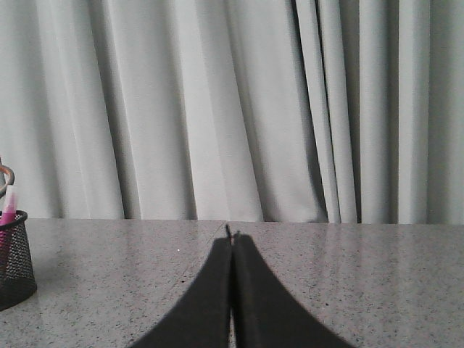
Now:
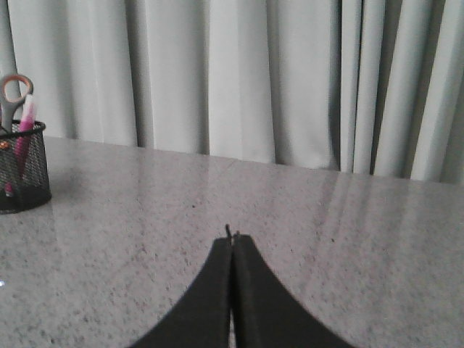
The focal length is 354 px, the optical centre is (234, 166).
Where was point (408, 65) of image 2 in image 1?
[376, 116]
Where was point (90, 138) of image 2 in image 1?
[77, 215]
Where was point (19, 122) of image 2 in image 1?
[1, 213]
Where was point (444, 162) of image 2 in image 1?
[427, 204]
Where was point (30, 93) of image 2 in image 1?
[11, 183]
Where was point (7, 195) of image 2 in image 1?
out of view
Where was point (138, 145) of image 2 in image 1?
[125, 218]
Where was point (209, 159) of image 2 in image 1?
[197, 224]
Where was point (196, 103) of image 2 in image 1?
[180, 170]
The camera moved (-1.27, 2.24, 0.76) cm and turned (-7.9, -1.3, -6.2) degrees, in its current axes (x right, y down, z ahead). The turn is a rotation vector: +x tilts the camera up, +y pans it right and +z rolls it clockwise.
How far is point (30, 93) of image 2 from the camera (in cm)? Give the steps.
In image 1: (11, 183)
Lens distortion: small
Without the rotation = (11, 183) rotated by (7.9, 1.3, 6.2) degrees = (23, 111)
Shift in y = 111 - 93 = 18 px
Pixels from centre = 111 - 166 = -55 px
Depth = (focal length × move down - pixels from centre × move ahead) / shift = (354 × 2.24 - (-55) × 0.76) / 18 = (792.96 - (-41.8)) / 18 = 834.76 / 18 = 46.4 cm
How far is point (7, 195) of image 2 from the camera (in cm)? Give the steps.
In image 1: out of view, so can't triangulate
Estimated depth ≈ 40.4 cm
